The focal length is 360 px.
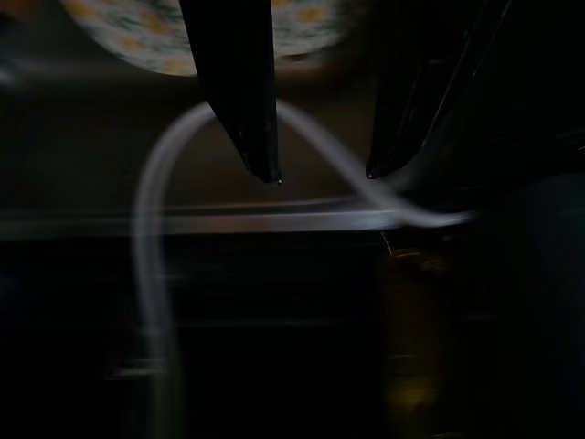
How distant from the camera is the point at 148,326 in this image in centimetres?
34.2

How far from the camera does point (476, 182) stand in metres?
0.269

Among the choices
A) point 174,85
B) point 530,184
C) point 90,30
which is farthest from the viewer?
point 174,85

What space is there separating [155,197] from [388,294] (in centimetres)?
25.0

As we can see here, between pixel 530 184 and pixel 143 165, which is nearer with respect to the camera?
pixel 530 184

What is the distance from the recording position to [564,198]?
24.4cm

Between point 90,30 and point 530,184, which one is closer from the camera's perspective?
point 530,184

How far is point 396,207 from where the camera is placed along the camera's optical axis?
30.1cm

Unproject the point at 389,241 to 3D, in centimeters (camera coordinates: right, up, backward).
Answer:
(9.8, -1.6, -36.4)

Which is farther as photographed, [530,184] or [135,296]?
[135,296]

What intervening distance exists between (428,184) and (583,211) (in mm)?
102

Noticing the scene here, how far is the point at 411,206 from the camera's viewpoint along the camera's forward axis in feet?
1.003

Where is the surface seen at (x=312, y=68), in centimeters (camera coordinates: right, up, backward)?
(2.2, 16.8, -38.5)

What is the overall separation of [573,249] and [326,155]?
7.56 inches

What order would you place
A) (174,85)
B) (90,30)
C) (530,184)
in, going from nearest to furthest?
(530,184) → (90,30) → (174,85)

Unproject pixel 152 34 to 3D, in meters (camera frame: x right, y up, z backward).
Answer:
(-0.134, 0.183, -0.345)

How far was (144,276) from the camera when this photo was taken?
36.1 cm

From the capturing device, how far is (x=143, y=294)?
35.6 cm

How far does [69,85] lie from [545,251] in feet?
1.553

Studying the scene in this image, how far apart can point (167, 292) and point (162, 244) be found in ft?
0.162

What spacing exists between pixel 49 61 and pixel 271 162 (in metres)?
0.415

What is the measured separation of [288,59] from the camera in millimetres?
381

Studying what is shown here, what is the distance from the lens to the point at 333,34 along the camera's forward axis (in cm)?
35.5
